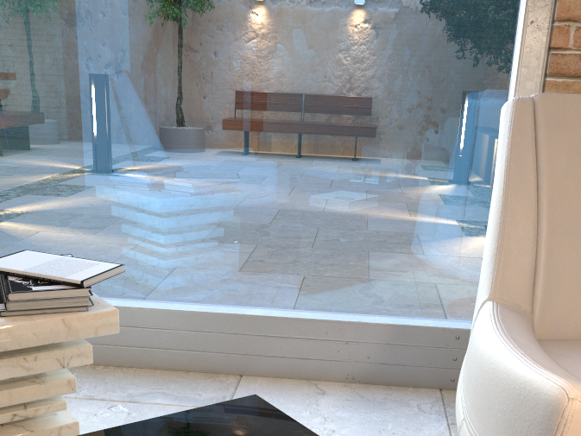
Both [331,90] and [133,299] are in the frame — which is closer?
[331,90]

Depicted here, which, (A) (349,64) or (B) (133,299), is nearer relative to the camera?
(A) (349,64)

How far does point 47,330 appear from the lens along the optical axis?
1.58 m

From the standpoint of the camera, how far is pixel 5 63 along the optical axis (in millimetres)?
2568

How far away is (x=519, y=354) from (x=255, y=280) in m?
1.34

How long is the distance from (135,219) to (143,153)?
225mm

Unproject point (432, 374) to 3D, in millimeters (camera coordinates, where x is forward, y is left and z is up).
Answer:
(2537, -492, -535)

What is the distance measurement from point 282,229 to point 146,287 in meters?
0.53

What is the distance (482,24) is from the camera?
2403mm

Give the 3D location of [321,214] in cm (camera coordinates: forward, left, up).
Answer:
(255, -10, 1)

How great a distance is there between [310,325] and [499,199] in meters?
0.89

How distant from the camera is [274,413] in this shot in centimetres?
151

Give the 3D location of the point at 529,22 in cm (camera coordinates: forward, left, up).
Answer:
(233, -71, 56)

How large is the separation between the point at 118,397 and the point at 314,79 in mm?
1190

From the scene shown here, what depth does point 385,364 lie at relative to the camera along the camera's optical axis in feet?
8.36

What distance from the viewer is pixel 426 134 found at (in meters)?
2.47

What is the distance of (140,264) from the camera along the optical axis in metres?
2.64

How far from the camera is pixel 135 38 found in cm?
251

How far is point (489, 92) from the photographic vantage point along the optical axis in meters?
2.43

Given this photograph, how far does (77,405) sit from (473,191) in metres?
1.44
